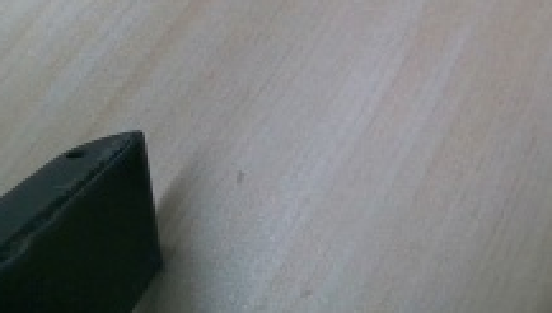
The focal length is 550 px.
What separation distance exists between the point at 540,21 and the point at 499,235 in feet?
0.160

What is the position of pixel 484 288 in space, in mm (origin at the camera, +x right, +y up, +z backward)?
(36, -23, -91)

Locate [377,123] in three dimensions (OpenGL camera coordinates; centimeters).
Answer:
(2.0, 0.6, -10.6)

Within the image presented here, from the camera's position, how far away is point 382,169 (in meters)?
0.103

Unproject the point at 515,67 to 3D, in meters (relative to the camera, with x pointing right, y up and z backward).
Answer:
(0.049, 0.018, -0.106)

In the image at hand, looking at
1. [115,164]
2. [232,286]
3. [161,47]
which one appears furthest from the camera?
[161,47]

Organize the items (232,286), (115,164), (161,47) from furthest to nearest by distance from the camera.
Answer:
(161,47) > (232,286) > (115,164)

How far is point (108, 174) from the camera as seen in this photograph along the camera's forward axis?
0.254 ft

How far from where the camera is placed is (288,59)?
115 mm

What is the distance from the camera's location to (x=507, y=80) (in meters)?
0.106

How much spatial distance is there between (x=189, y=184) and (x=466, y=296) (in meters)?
0.054

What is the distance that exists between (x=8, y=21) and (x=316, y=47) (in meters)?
0.068

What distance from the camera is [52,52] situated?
4.85 inches

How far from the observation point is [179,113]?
113 millimetres

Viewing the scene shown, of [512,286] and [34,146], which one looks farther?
[34,146]

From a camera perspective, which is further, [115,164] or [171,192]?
[171,192]

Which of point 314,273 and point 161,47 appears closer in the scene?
point 314,273

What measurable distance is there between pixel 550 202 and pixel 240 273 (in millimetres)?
57

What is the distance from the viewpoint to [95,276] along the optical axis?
75 millimetres

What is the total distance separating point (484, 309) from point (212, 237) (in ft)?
0.161

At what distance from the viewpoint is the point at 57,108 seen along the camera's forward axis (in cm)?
11.8

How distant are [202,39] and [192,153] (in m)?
0.026

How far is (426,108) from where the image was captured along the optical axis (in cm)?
10.6
